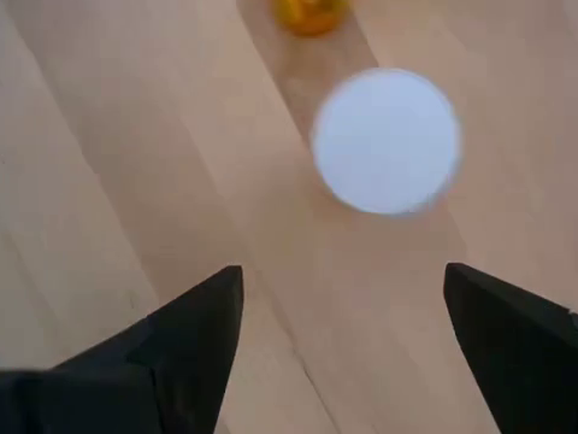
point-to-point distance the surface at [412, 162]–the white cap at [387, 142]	1.1 cm
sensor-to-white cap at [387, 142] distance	12.6 cm
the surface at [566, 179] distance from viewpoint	19.1 cm
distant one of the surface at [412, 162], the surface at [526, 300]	the surface at [412, 162]
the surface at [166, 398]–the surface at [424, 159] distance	10.2 cm
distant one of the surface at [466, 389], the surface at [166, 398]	the surface at [466, 389]
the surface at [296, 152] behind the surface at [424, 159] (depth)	6.9 cm
